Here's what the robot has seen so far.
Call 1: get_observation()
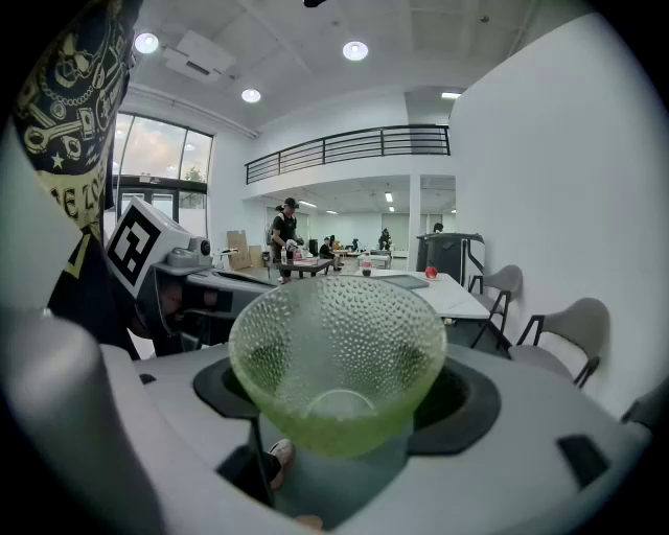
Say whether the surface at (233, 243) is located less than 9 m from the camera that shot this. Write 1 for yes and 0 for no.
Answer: 1
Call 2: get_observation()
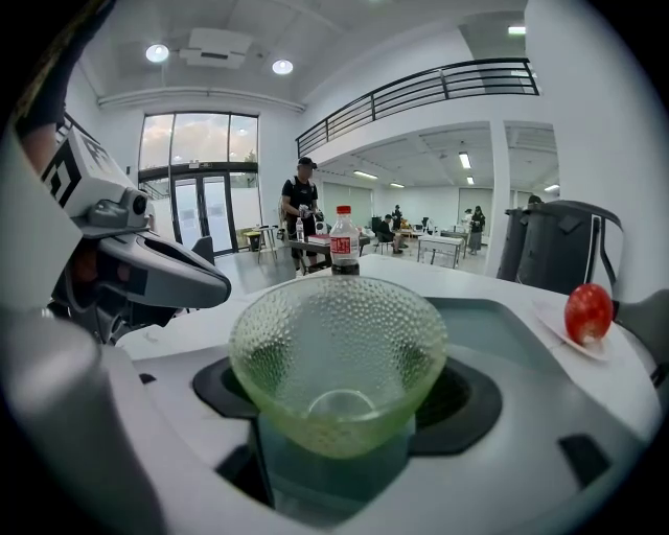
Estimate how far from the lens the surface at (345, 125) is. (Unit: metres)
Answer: Roughly 3.14 m
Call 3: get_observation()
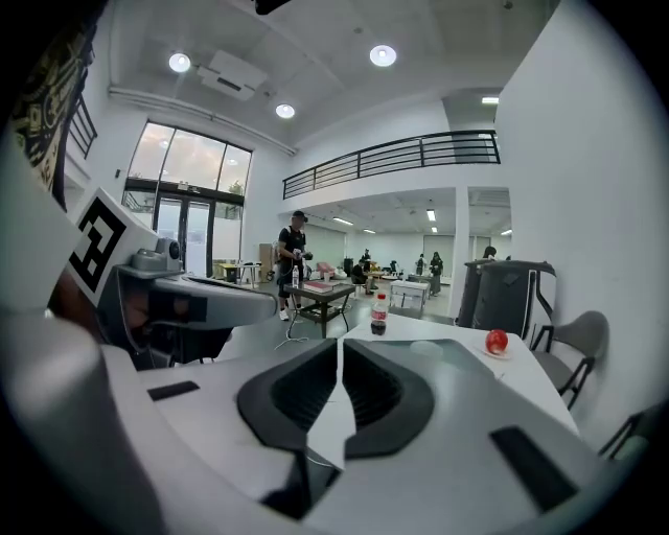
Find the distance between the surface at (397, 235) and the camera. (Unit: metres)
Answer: Roughly 6.06 m
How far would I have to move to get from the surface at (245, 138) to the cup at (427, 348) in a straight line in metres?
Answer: Roughly 6.61 m
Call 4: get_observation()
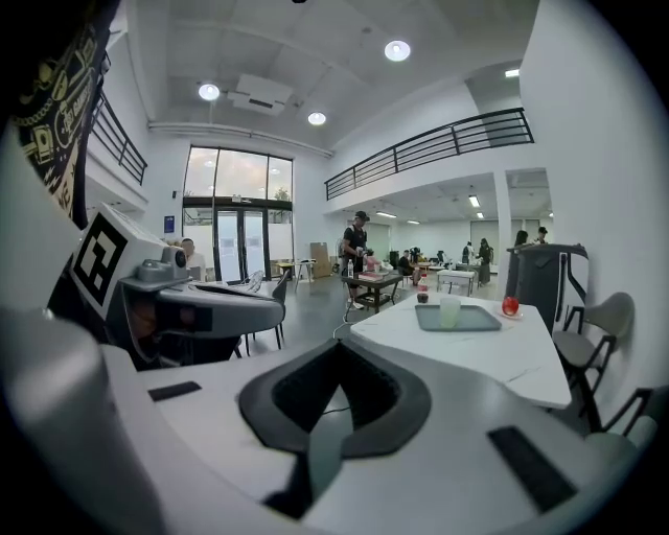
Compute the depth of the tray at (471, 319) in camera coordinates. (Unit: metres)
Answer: Roughly 0.53 m
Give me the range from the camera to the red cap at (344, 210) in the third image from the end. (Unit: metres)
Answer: Roughly 0.30 m
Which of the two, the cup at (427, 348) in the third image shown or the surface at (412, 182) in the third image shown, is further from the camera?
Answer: The surface at (412, 182) in the third image shown
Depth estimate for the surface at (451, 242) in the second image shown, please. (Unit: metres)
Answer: Roughly 2.24 m
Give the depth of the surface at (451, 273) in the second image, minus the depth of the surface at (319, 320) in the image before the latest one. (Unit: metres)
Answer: -1.27 m
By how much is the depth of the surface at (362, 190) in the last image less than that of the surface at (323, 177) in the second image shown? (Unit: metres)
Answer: 1.18 m
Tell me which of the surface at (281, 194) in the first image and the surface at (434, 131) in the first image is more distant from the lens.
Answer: The surface at (281, 194) in the first image
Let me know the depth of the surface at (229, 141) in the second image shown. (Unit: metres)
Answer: Roughly 3.48 m
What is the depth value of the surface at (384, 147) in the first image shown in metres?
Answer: Roughly 3.14 m
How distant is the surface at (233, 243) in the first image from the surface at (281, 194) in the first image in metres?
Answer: Roughly 2.31 m
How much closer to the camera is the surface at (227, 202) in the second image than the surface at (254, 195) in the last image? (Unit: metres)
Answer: 0.71 m
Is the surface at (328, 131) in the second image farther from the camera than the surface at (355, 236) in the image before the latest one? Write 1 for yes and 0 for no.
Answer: 0
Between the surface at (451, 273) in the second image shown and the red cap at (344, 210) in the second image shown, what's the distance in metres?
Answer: Roughly 0.31 m
